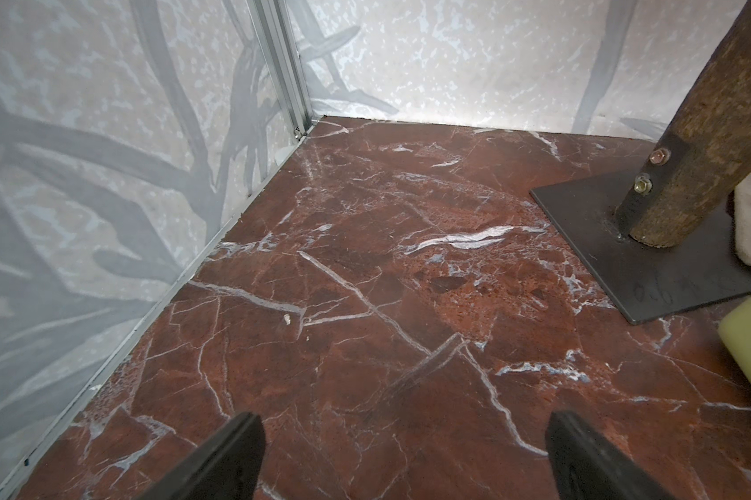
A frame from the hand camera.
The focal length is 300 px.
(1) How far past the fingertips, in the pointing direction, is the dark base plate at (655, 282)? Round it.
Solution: The approach depth from the fingertips to the dark base plate at (655, 282) is about 5 inches.
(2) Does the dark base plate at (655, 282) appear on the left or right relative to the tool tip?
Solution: To bring the tool in line with the dark base plate at (655, 282), nudge it right.
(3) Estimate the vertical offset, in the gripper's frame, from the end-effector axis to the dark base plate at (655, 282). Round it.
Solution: For the arm to point straight at the dark base plate at (655, 282), its up/down shift in the gripper's own frame is 1 inch down.
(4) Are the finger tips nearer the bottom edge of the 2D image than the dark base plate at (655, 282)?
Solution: Yes.
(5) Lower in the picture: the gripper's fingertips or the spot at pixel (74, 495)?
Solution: In the picture, the spot at pixel (74, 495) appears lower than the gripper's fingertips.
